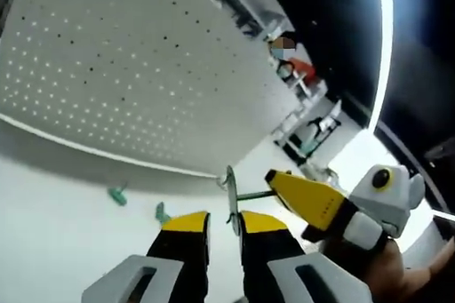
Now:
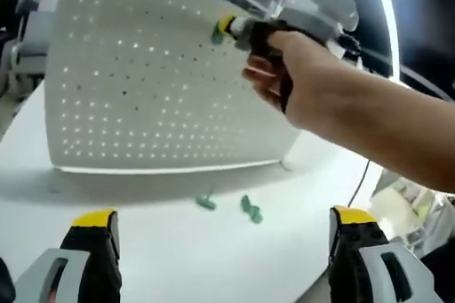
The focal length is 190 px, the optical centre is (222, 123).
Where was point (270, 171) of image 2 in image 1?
[203, 185]
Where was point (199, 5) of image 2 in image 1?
out of view
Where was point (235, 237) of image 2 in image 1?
[136, 242]
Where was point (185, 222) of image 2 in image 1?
[88, 208]
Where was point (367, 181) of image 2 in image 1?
hidden
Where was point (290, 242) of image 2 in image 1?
hidden
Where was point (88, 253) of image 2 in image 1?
on the gripper
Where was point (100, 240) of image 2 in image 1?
on the gripper
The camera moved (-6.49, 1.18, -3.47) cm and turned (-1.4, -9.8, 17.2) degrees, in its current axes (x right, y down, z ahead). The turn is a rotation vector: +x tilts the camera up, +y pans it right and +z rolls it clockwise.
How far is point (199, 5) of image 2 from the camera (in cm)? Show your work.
In image 1: out of view, so can't triangulate
Estimated depth ≈ 25.6 cm
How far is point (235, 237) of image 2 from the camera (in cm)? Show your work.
In image 1: (136, 242)
Lens distortion: too large to triangulate
Estimated depth ≈ 31.9 cm
